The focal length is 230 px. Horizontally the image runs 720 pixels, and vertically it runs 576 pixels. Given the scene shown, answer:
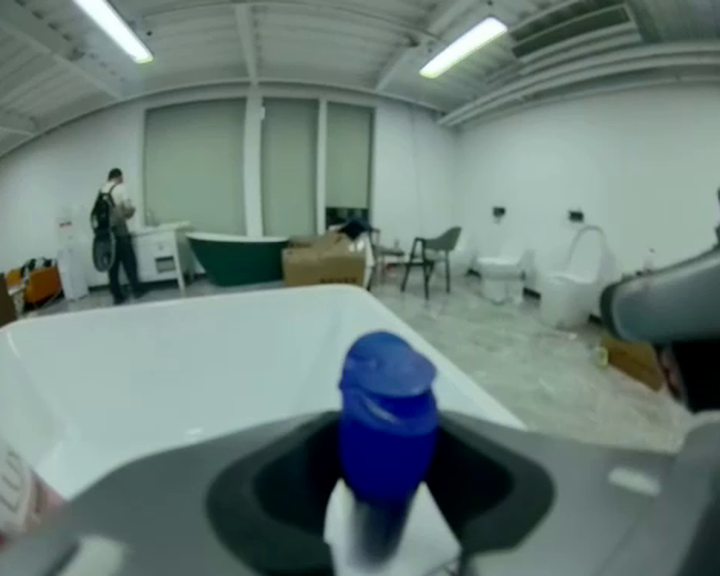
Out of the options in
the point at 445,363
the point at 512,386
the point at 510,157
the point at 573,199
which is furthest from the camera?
the point at 510,157

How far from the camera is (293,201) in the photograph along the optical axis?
128.82 inches

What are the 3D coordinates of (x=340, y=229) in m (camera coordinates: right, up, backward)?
(-0.184, 0.561, -2.162)

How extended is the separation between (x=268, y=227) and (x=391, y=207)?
6.248 feet

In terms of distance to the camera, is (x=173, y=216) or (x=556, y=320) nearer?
(x=556, y=320)

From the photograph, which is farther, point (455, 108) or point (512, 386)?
point (455, 108)

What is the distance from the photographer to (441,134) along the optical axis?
3.451 meters

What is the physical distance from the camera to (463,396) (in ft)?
0.908

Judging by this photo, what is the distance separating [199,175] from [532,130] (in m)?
4.484

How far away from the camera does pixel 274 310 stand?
2.261 feet

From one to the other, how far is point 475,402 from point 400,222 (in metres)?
3.658

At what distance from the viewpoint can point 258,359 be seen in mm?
679

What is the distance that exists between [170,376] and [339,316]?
1.879 ft

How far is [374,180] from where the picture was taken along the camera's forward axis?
3.392 m

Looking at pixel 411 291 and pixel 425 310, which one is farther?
pixel 411 291

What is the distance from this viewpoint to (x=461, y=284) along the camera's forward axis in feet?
9.559

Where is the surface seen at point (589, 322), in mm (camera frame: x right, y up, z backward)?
(2306, -333, -1697)

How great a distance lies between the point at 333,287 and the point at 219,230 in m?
3.118

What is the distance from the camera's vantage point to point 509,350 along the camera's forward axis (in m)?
1.415

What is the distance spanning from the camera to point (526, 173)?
2.414m

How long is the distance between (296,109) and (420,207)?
246.2 cm

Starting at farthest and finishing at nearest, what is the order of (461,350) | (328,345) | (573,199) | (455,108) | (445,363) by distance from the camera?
(455,108) → (573,199) → (461,350) → (328,345) → (445,363)

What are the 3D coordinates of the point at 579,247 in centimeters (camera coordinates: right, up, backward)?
(219.2, 43.4, -173.8)
